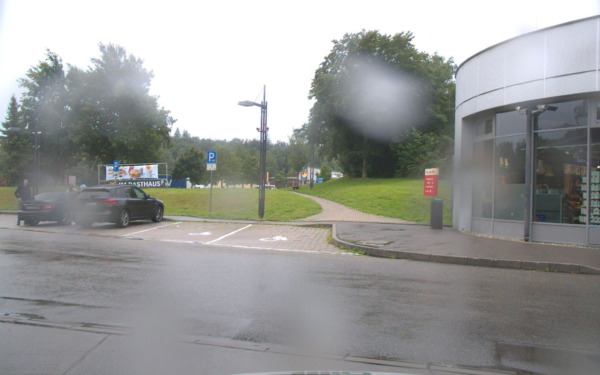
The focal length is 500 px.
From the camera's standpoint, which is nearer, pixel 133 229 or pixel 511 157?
pixel 133 229

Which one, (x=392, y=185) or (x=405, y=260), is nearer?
(x=405, y=260)

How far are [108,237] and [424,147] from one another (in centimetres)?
2918

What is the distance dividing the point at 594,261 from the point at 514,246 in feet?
7.17

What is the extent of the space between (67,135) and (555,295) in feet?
196

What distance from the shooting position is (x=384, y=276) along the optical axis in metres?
8.79

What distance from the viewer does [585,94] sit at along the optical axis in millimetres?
12944

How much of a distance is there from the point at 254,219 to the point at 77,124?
36019 mm

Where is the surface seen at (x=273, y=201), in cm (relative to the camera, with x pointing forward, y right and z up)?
(2714, -168, -86)

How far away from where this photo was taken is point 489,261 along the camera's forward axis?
1012cm

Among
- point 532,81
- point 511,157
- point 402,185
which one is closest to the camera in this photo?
point 532,81

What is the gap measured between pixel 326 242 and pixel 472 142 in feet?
20.9

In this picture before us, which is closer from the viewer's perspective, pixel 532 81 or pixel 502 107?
pixel 532 81

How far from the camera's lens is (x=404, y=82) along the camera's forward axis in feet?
136

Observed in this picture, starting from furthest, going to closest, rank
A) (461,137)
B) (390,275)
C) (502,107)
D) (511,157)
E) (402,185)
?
1. (402,185)
2. (511,157)
3. (461,137)
4. (502,107)
5. (390,275)

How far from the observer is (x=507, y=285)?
8.15 meters

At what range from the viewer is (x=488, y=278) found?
8.72 meters

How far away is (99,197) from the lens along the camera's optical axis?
766 inches

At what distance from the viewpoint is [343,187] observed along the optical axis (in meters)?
40.1

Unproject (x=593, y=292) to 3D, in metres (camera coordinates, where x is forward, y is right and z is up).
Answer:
(7.72, 4.42, -1.58)

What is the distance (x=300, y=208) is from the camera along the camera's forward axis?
2541 cm

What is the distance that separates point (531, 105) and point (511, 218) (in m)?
3.12

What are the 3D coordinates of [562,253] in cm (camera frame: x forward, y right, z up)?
(1071, 546, -140)
